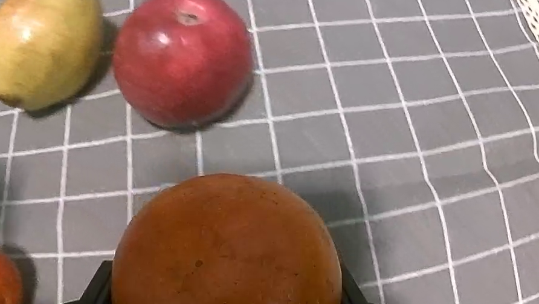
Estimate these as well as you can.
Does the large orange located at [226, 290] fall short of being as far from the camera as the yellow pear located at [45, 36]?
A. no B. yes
B
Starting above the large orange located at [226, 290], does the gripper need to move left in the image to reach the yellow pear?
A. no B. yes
B
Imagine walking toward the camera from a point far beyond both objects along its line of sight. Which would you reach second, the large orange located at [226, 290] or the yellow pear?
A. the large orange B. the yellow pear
A
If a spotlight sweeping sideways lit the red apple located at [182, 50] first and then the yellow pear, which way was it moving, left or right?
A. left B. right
A
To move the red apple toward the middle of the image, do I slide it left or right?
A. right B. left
A
